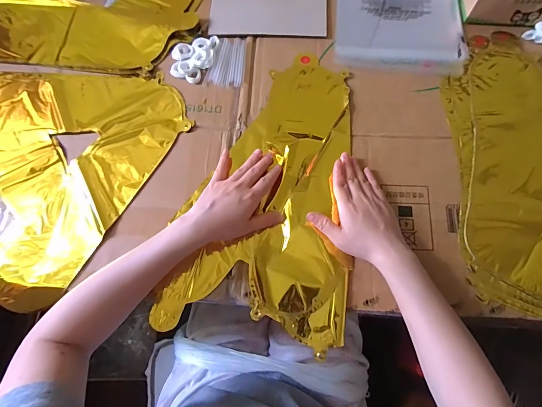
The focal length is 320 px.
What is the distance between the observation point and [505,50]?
513 millimetres

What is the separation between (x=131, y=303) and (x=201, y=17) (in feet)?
1.543

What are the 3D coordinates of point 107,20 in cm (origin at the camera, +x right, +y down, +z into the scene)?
(-28.3, -31.6, 56.0)

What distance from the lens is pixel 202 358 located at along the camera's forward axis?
55.3 centimetres

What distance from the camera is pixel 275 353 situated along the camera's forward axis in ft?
1.904

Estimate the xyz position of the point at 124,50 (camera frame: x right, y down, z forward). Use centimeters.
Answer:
(-24.4, -25.5, 53.9)

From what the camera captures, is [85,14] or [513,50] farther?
[85,14]

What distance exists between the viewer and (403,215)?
0.448m

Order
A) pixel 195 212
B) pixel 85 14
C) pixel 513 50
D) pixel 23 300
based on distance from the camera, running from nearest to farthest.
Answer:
pixel 195 212
pixel 23 300
pixel 513 50
pixel 85 14

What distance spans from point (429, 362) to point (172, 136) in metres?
0.450

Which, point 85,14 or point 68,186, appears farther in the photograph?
point 85,14

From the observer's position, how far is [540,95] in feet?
1.623

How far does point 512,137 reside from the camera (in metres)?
0.470

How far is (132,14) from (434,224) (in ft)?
2.001

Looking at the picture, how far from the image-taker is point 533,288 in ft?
1.356

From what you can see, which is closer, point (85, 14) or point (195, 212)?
point (195, 212)

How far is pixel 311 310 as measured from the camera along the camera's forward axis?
41.0 centimetres

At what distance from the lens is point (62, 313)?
13.98 inches

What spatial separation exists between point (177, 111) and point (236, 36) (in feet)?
0.548

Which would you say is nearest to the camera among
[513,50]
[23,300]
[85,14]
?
[23,300]

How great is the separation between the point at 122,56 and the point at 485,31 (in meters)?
0.602

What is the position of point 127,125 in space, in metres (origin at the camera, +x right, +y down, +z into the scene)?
(-0.221, -0.120, 0.499)

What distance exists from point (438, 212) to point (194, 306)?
0.479 meters
